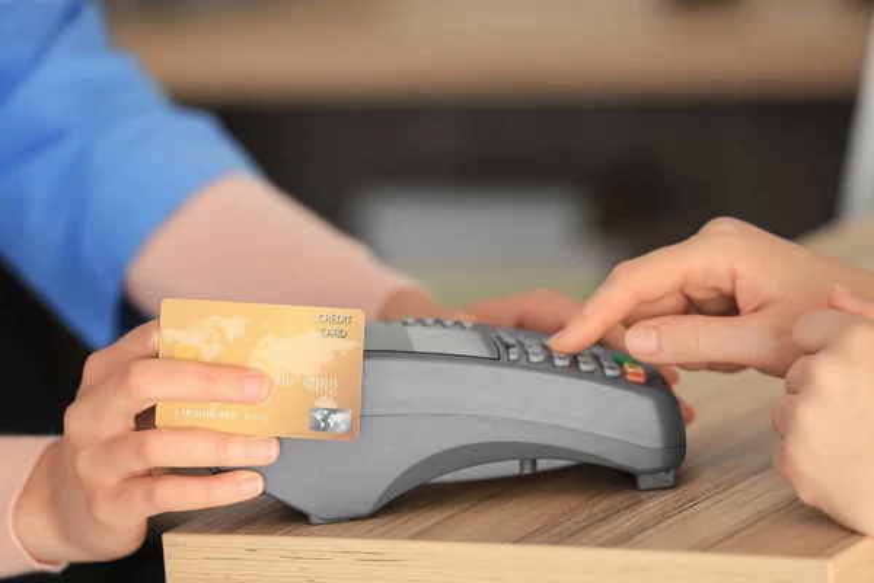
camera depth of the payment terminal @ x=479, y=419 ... 83.5 centimetres
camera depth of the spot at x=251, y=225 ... 124.6 centimetres
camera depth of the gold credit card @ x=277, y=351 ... 80.8 centimetres
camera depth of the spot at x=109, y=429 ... 82.0 centimetres
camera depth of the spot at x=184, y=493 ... 81.2 centimetres
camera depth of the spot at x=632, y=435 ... 84.9 centimetres
